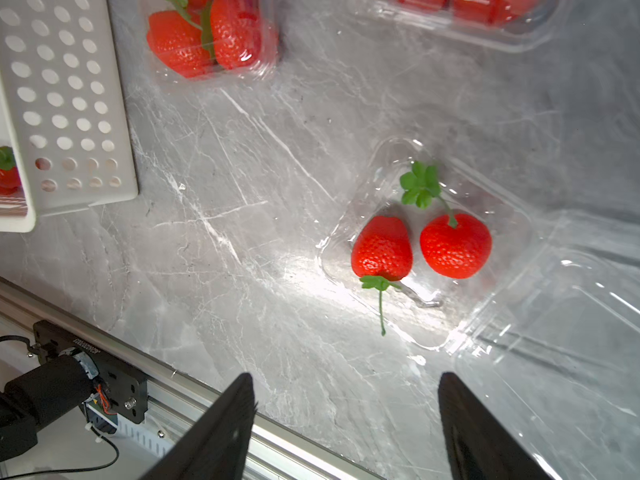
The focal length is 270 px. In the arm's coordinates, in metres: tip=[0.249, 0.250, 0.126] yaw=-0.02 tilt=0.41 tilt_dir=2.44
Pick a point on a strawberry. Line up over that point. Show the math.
Strawberry: pixel (383, 255)
Going straight down, the gripper lands at: (392, 288)
Offset right in the image ≈ -0.005 m
Offset up in the image ≈ 0.024 m
Image right, in the arm's axes = (cos(yaw), sin(yaw)) = (cos(-0.02), sin(-0.02)) = (1.000, -0.020)
Image up, in the arm's axes = (-sin(yaw), cos(yaw)) = (0.020, 1.000)
Move = offset right × image right + offset up × image up = -0.005 × (1.000, -0.020) + 0.024 × (0.020, 1.000) = (-0.005, 0.024) m
Target = tip + move = (0.249, 0.250) + (-0.005, 0.024) = (0.244, 0.274) m
Length of the move = √((-0.005)² + 0.024²) = 0.025 m
Lined up to begin with (within 0.02 m)? 0.025 ≥ 0.02, so no
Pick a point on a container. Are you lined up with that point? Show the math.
Container: pixel (209, 64)
Going straight down, the gripper lands at: (392, 288)
Offset right in the image ≈ -0.125 m
Offset up in the image ≈ 0.135 m
Image right, in the arm's axes = (cos(yaw), sin(yaw)) = (cos(-0.02), sin(-0.02)) = (1.000, -0.020)
Image up, in the arm's axes = (-sin(yaw), cos(yaw)) = (0.020, 1.000)
Move = offset right × image right + offset up × image up = -0.125 × (1.000, -0.020) + 0.135 × (0.020, 1.000) = (-0.122, 0.138) m
Target = tip + move = (0.249, 0.250) + (-0.122, 0.138) = (0.127, 0.388) m
Length of the move = √((-0.122)² + 0.138²) = 0.184 m
Lined up (within 0.02 m)? 0.184 ≥ 0.02, so no
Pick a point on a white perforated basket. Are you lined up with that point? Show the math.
White perforated basket: pixel (47, 95)
Going straight down, the gripper lands at: (392, 288)
Offset right in the image ≈ -0.250 m
Offset up in the image ≈ 0.119 m
Image right, in the arm's axes = (cos(yaw), sin(yaw)) = (cos(-0.02), sin(-0.02)) = (1.000, -0.020)
Image up, in the arm's axes = (-sin(yaw), cos(yaw)) = (0.020, 1.000)
Move = offset right × image right + offset up × image up = -0.250 × (1.000, -0.020) + 0.119 × (0.020, 1.000) = (-0.248, 0.124) m
Target = tip + move = (0.249, 0.250) + (-0.248, 0.124) = (0.001, 0.374) m
Length of the move = √((-0.248)² + 0.124²) = 0.277 m
Lined up (within 0.02 m)? 0.277 ≥ 0.02, so no
